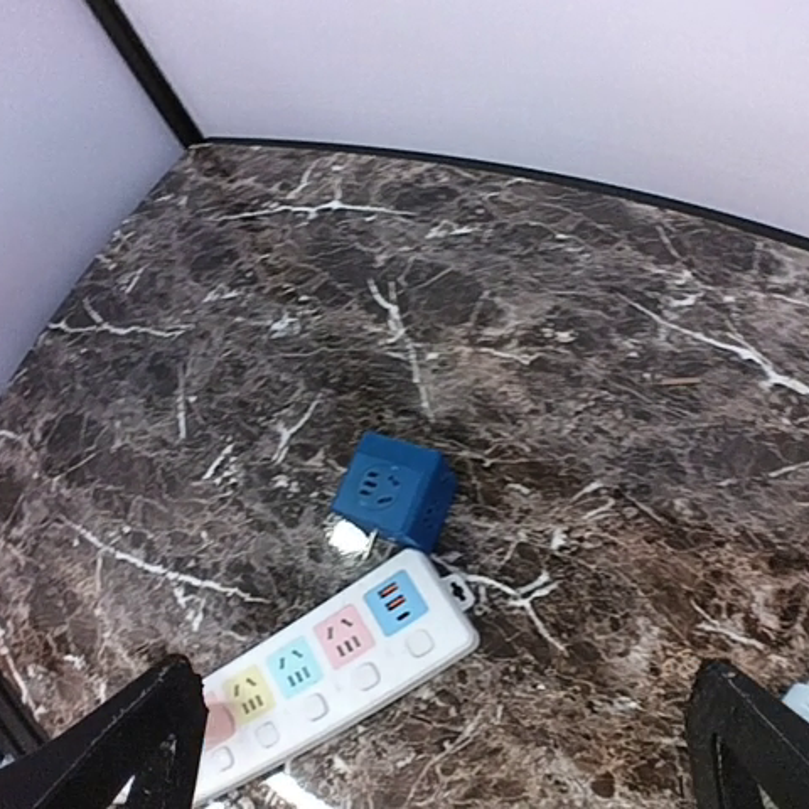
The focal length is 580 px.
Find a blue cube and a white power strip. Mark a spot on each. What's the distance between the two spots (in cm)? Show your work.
Blue cube: pixel (396, 492), depth ≈ 36.2 cm
White power strip: pixel (391, 631), depth ≈ 34.9 cm
Offset in the image plane ≈ 8.9 cm
Depth offset = 36.2 − 34.9 = 1.3 cm
Distance = √(offset in the image plane² + depth offset²) = √(8.9² + 1.3²) = 9.0 cm
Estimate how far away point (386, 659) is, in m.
0.340
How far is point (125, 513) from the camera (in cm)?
47.8
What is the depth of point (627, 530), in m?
0.375
